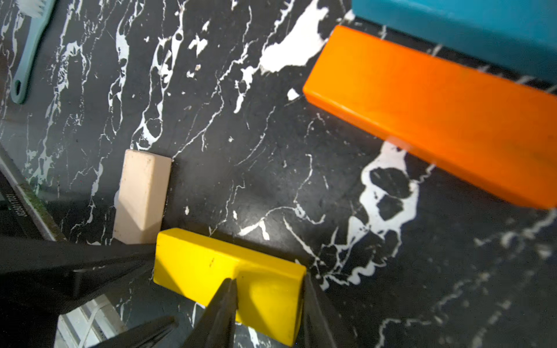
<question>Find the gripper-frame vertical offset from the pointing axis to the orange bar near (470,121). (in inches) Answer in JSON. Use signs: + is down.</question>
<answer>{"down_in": -2.9}</answer>
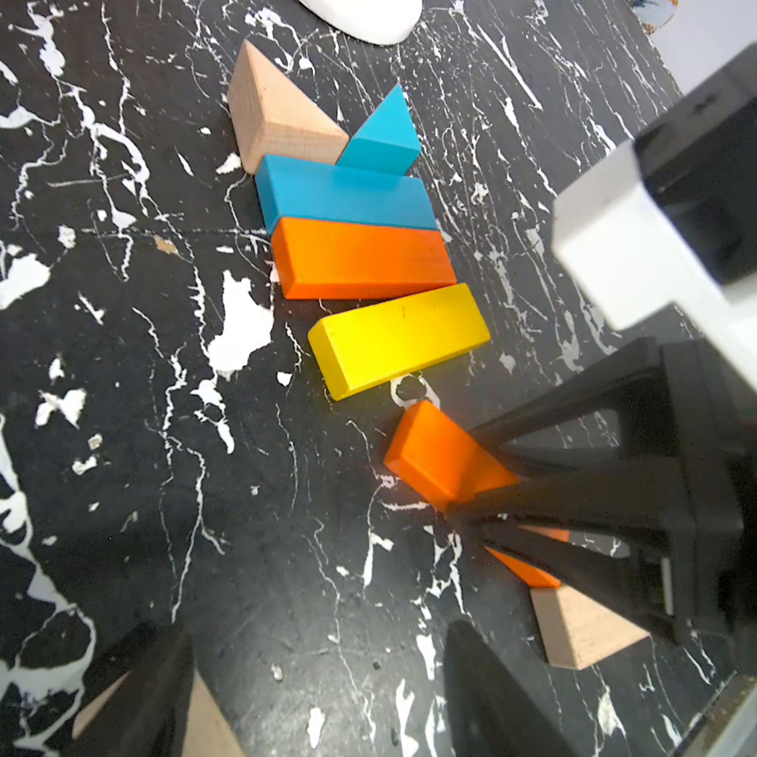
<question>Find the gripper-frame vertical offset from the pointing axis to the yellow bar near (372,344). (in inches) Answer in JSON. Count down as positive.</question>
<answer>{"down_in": -0.8}</answer>
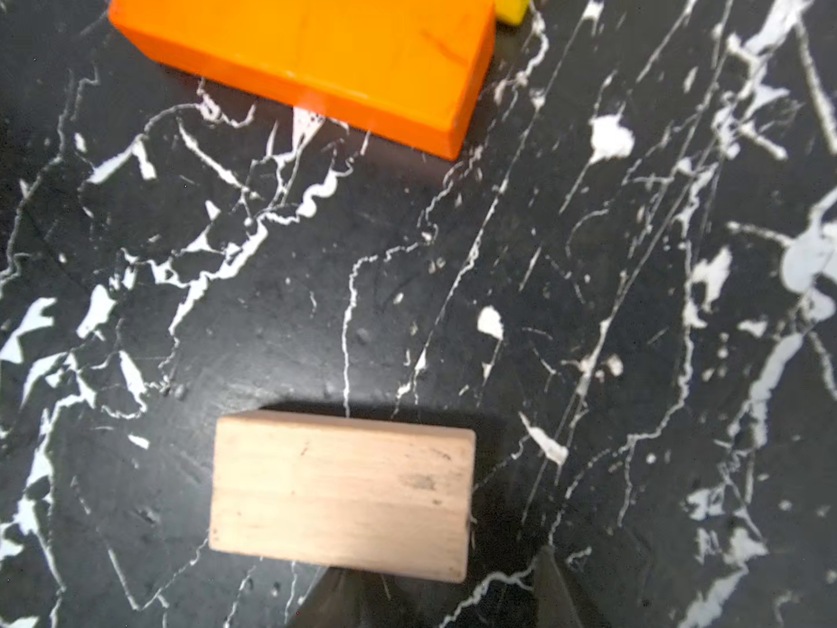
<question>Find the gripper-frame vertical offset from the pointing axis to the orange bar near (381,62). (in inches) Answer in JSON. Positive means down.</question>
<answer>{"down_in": -4.0}</answer>
